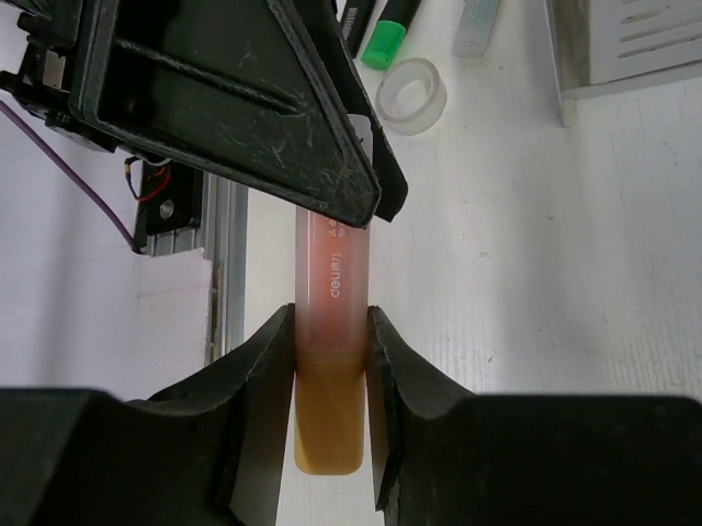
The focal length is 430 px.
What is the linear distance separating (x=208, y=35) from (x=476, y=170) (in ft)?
0.709

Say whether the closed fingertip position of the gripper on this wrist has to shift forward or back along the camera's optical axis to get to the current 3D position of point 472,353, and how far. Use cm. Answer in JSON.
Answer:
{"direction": "forward", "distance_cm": 12.2}

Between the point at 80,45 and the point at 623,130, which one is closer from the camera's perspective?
the point at 80,45

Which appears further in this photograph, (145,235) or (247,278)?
(145,235)

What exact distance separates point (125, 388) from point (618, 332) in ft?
1.394

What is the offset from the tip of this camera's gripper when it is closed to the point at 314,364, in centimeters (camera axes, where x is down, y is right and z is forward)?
(1.3, -0.5, -1.6)

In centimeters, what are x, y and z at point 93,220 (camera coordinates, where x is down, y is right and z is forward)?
(-5.9, -31.1, 51.4)

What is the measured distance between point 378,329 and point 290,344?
0.025 m

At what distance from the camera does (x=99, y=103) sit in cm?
11.3

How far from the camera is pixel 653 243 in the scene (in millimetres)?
236

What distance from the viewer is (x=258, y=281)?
36.7 centimetres

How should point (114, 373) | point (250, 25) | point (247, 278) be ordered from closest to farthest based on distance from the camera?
point (250, 25) < point (247, 278) < point (114, 373)

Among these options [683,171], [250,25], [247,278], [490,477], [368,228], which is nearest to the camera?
[490,477]

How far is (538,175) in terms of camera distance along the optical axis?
0.894 ft

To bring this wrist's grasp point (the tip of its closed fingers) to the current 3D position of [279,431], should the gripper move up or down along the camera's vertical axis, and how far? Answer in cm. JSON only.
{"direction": "down", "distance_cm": 2.2}

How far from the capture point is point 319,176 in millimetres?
117

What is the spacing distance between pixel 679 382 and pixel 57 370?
1.904ft

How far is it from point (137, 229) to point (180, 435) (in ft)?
1.555

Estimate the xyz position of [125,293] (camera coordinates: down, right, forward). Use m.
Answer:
(0.025, -0.240, 0.454)

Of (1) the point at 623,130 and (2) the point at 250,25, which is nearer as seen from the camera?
(2) the point at 250,25

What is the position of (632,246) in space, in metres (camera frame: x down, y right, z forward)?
(-0.013, 0.159, 0.240)

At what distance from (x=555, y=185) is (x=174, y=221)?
0.343 metres

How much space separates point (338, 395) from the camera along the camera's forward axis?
13.5 centimetres

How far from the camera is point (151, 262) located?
441mm

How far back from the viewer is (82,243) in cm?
51.6

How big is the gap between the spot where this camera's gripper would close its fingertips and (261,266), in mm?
230

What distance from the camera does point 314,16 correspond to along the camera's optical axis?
0.140 meters
